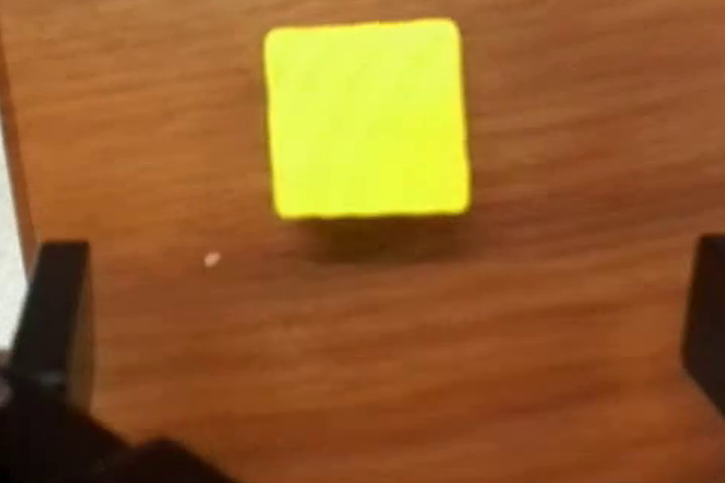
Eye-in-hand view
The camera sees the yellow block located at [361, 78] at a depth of 0.172 m.
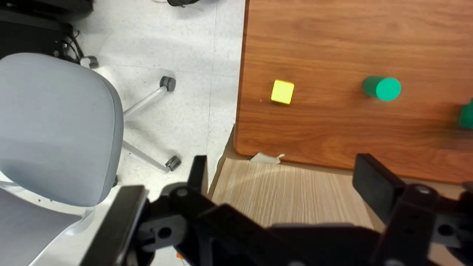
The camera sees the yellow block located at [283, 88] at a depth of 0.418 m.
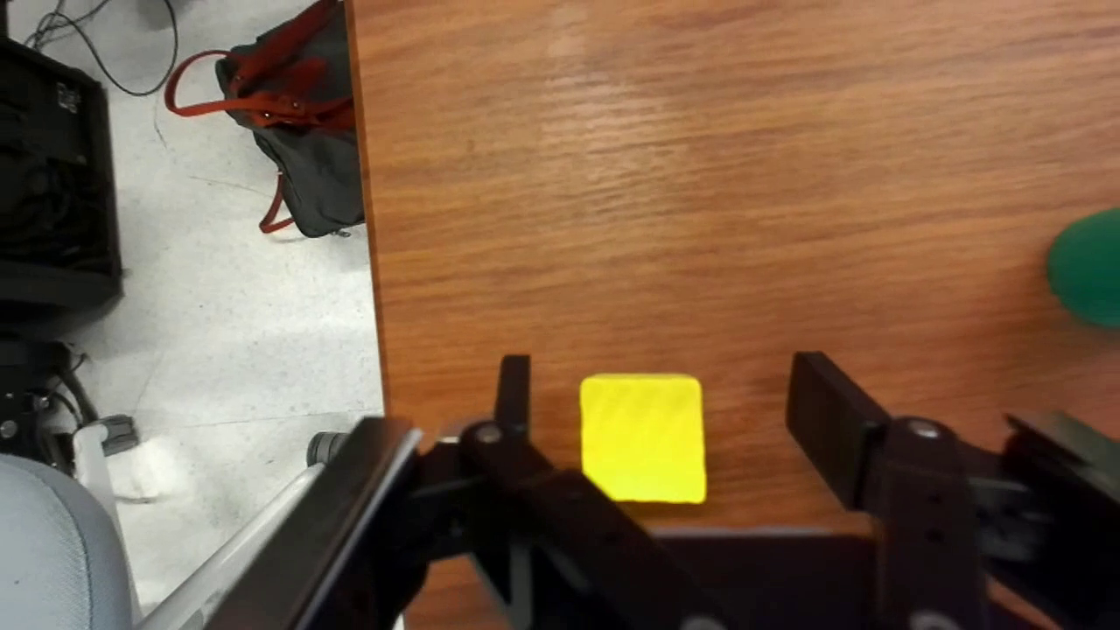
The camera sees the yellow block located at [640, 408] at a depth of 0.168 m.
